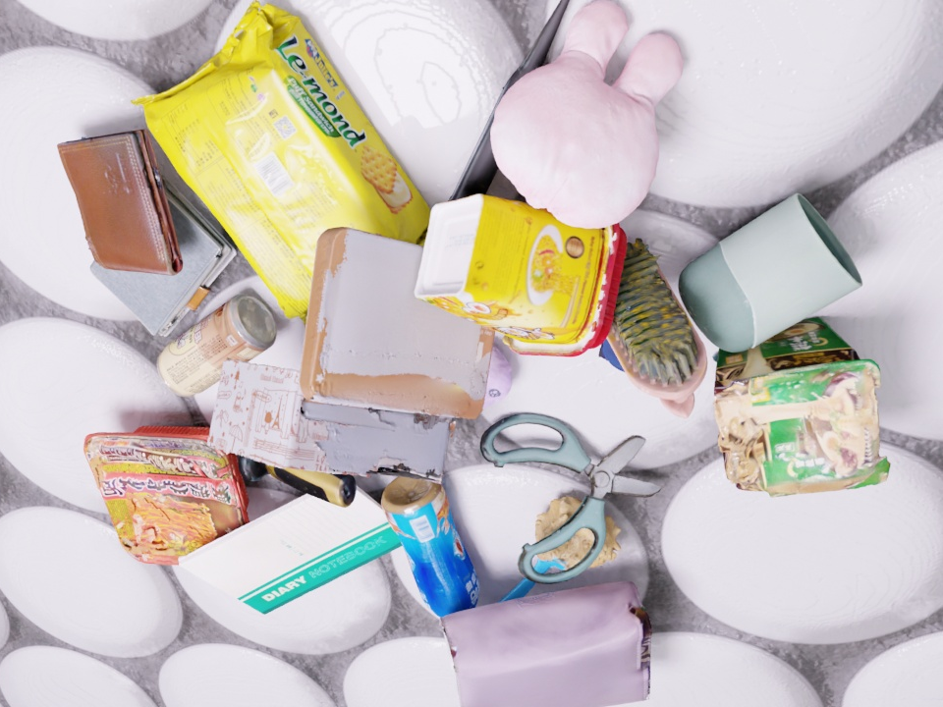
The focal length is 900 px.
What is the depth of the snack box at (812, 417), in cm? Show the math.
Edges: (809, 318), (809, 493)
Real span ≈ 13.9 cm
Apparent span = 493 - 318 = 175 px
Distance from the camera = focal length * real span / apparent span = 900 * 13.9 / 175 = 71.5 cm
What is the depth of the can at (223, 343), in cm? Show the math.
Edges: (165, 383), (271, 310)
Real span ≈ 12.4 cm
Apparent span = sqrt((271 - 165)^2 + (383 - 310)^2) = 129 px
Distance from the camera = focal length * real span / apparent span = 900 * 12.4 / 129 = 86.5 cm
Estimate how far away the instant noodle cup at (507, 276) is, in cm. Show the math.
Edges: (422, 250), (617, 297)
Real span ≈ 15.1 cm
Apparent span = sqrt((617 - 422)^2 + (297 - 250)^2) = 201 px
Distance from the camera = focal length * real span / apparent span = 900 * 15.1 / 201 = 67.6 cm
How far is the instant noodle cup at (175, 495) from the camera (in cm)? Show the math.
Edges: (101, 495), (247, 495)
Real span ≈ 15.7 cm
Apparent span = 247 - 101 = 146 px
Distance from the camera = focal length * real span / apparent span = 900 * 15.7 / 146 = 96.8 cm
